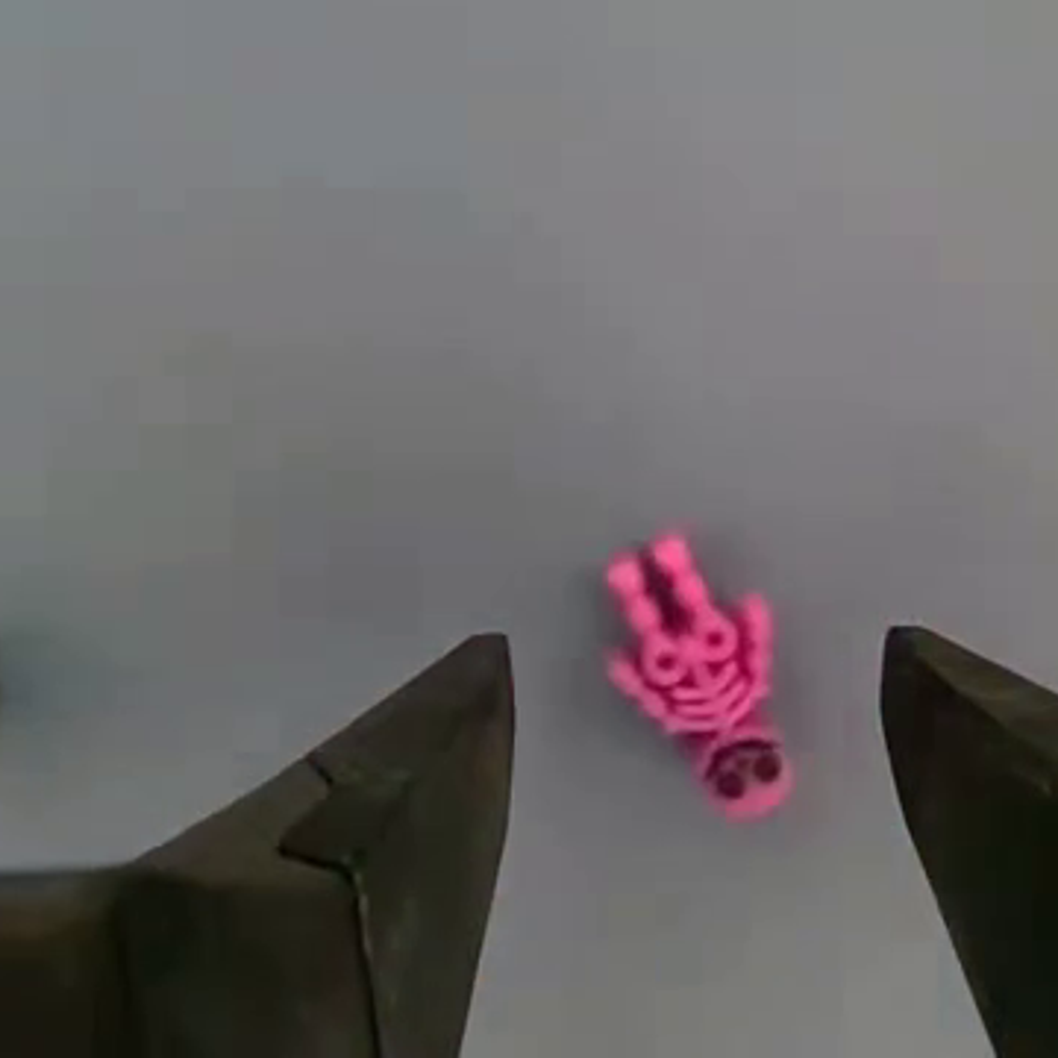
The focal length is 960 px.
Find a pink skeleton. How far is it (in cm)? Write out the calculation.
Location: (695, 683)
Opposite edges: (676, 536), (711, 798)
Size in pixels = √((711 − 676)² + (798 − 536)²) = 264 px
True size ≈ 3.1 cm
Distance from the camera = focal length × true size / size in pixels = 960 × 3.1 / 264 = 11.3 cm
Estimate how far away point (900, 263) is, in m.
0.11
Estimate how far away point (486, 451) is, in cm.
11.4
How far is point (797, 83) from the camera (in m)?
0.11
